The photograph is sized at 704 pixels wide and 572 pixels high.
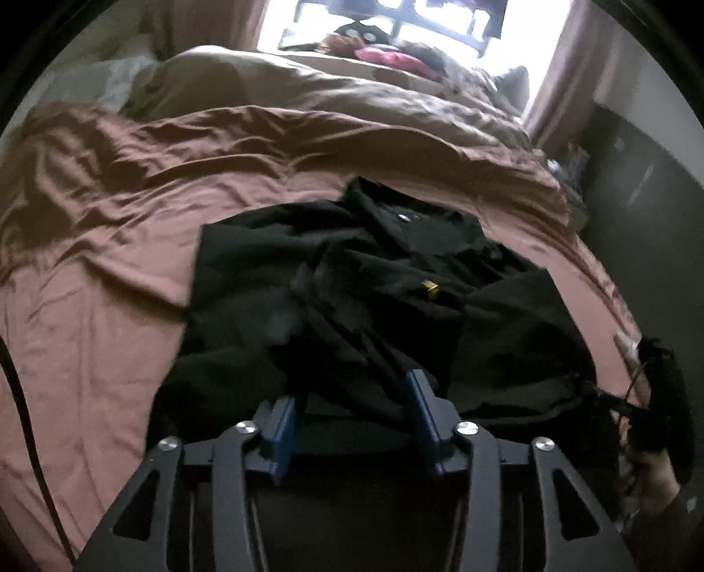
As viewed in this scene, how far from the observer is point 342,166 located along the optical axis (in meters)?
0.463

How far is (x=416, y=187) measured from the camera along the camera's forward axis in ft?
1.594

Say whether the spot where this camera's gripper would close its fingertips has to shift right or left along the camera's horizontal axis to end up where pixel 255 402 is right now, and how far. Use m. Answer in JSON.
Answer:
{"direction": "left", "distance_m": 0.074}

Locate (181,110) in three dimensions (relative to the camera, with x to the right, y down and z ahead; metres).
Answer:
(-0.450, -0.508, 0.454)

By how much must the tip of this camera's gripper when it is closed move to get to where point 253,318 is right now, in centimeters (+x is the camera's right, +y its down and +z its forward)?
(-8.8, -2.3, 9.5)

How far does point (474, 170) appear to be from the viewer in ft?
1.718

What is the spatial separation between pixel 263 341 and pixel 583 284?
649 mm

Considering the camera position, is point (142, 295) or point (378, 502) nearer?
point (378, 502)

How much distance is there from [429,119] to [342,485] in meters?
0.847

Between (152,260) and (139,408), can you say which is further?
(152,260)

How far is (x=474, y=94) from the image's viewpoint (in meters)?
1.071

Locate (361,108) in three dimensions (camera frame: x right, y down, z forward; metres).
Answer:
(0.023, -0.543, 0.601)

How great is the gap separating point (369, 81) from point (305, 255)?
31.30 inches

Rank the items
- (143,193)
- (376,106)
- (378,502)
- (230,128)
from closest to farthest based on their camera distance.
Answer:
(378,502) → (143,193) → (230,128) → (376,106)

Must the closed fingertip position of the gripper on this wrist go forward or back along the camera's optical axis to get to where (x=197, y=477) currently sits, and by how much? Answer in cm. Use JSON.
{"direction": "back", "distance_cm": 7.3}

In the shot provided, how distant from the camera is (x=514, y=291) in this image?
0.314 metres

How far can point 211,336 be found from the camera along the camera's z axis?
204 mm

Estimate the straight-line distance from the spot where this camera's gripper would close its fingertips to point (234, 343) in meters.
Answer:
0.124

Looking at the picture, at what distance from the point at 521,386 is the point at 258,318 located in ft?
0.888

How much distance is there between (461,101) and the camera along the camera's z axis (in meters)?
1.041

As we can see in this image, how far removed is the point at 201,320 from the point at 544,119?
172.6 cm

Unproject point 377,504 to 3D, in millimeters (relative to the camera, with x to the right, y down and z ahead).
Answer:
(18, 148, 159)

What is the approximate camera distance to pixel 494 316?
0.919ft

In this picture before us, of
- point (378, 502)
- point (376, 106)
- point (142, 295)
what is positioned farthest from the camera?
point (376, 106)

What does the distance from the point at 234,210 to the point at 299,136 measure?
23.6 centimetres

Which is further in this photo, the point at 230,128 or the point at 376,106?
the point at 376,106

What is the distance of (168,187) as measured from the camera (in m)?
0.343
